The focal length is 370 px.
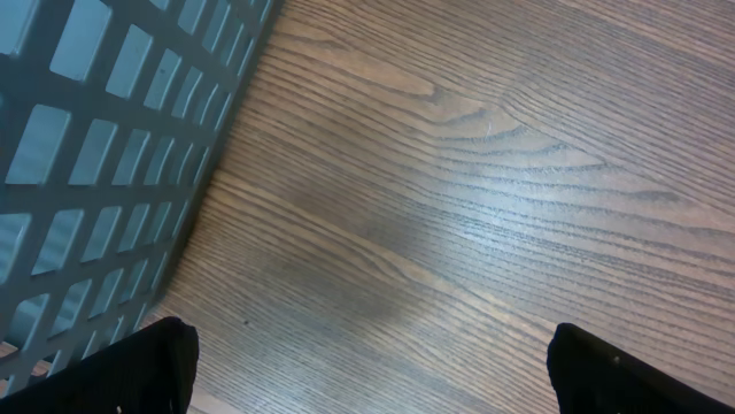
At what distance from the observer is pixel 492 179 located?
269 mm

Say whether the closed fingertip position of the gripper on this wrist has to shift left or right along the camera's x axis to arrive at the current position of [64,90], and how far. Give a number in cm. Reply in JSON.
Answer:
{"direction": "left", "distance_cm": 9.4}

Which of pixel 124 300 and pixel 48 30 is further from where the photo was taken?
pixel 124 300

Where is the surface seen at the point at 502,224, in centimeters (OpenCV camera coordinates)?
(9.6, 1.2, 26.9)

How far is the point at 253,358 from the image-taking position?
28.4 centimetres

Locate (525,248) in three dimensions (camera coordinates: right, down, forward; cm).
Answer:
(11.3, 2.9, 26.8)

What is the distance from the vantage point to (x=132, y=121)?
0.152 m

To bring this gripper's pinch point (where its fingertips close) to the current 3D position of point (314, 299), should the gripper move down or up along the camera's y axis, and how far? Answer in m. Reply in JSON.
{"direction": "down", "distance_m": 0.035}

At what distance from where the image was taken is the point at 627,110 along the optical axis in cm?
26.1

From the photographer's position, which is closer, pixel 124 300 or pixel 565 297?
pixel 124 300

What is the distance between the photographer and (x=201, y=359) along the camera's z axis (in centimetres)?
28.7

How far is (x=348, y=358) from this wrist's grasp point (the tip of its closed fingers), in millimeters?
200

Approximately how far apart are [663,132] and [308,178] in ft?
0.836

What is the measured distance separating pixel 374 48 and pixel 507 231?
16.4 cm

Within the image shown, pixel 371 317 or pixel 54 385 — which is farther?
pixel 371 317

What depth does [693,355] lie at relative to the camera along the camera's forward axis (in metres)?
0.261

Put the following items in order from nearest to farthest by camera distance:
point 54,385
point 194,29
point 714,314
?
point 54,385, point 194,29, point 714,314

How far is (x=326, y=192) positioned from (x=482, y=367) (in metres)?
0.172

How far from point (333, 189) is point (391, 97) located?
79 millimetres

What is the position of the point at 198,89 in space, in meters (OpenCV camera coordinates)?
(-0.088, -0.062, 0.192)

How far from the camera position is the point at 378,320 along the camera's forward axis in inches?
10.90

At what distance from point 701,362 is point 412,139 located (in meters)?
0.257

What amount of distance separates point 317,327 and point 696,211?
0.929 ft

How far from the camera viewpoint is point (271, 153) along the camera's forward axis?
281mm

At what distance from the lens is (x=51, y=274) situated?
0.467 feet

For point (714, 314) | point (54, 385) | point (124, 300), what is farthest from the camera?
point (714, 314)

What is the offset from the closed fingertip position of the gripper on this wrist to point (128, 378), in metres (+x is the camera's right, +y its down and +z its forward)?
(-0.047, 0.000, -0.022)
